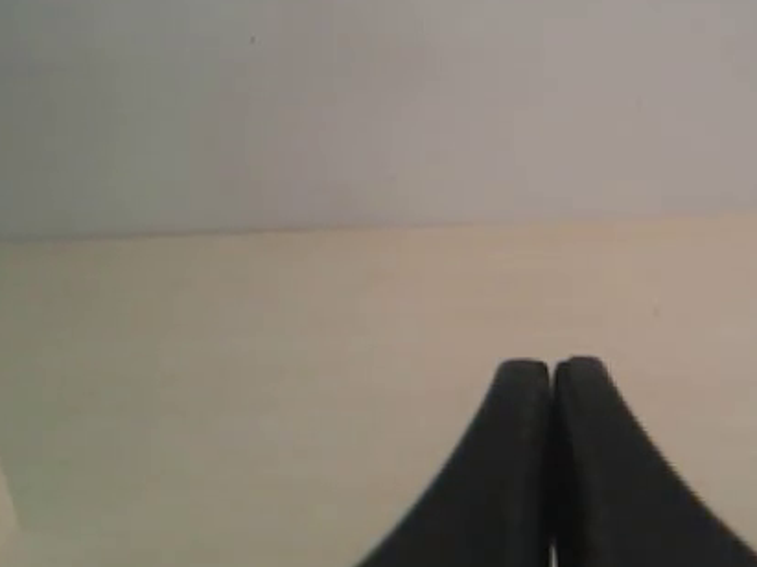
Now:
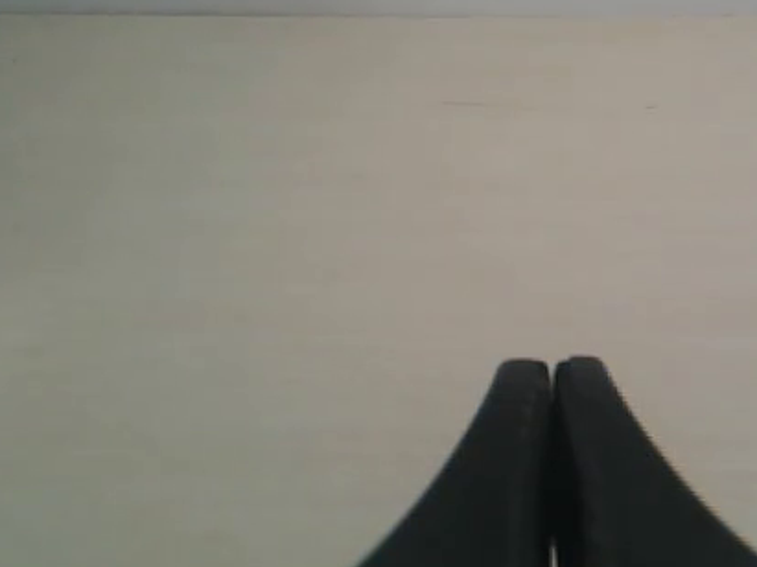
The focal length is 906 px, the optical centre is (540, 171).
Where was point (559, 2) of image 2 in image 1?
[566, 203]
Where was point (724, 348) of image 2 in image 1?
out of view
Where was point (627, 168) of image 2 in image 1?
[635, 374]
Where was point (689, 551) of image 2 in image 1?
on the gripper
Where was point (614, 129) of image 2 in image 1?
[622, 333]
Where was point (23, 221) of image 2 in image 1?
[73, 452]
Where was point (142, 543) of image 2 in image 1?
out of view
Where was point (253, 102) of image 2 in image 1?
[284, 317]
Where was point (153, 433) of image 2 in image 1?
out of view
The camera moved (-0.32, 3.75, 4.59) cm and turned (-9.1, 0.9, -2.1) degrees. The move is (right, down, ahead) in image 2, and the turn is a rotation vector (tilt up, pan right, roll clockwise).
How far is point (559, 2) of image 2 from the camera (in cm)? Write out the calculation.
Match in image 1: (566, 203)
Lens distortion: small
Corrected for the turn = (566, 203) rotated by (9.1, -0.9, 2.1) degrees = (553, 59)
Disparity in y = 59 - 2 = 57 px
Pixels from centre = 59 - 171 = -112 px
Depth = (focal length · move down - pixels from centre · move ahead) / disparity = (906 · 3.75 - (-112) · 4.59) / 57 = (3397.5 - (-514.08)) / 57 = 3911.58 / 57 = 68.6 cm
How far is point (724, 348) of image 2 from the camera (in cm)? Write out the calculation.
Match in image 1: out of view, so can't triangulate
Depth ≈ 38.4 cm
